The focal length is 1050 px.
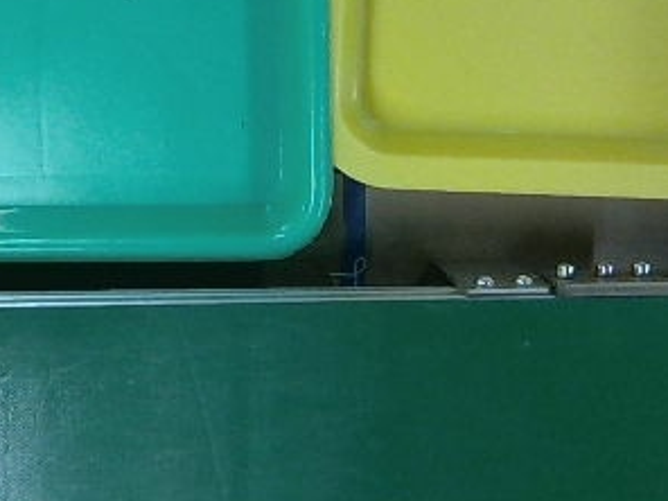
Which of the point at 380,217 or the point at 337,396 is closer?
the point at 337,396

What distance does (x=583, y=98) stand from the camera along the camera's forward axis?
46.2 cm

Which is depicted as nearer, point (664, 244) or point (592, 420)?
point (592, 420)

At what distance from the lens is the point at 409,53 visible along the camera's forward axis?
45.5 centimetres

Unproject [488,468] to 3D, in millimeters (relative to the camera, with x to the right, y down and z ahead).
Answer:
(58, 83, 417)

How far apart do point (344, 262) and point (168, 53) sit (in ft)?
0.397

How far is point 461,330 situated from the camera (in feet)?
1.335

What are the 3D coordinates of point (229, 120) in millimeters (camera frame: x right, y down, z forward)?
(-45, -56, 452)

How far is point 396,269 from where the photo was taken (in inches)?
18.61

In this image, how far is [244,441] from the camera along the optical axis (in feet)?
1.346

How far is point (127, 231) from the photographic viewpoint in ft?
1.442

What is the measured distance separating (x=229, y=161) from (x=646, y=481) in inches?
8.24

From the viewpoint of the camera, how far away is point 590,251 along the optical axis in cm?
47.6

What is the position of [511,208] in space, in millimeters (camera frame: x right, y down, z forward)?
(77, -19, 471)

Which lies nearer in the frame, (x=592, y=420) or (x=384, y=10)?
(x=592, y=420)

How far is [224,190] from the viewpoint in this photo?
0.456 metres

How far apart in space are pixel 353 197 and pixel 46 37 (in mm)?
152

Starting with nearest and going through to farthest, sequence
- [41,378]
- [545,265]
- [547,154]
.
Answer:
[41,378]
[547,154]
[545,265]

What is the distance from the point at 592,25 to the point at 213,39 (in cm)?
16.3

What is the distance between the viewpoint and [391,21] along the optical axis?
452mm

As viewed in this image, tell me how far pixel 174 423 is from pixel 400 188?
143 millimetres

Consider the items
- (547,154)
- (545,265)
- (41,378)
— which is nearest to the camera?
(41,378)

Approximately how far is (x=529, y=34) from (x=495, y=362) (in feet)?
0.475
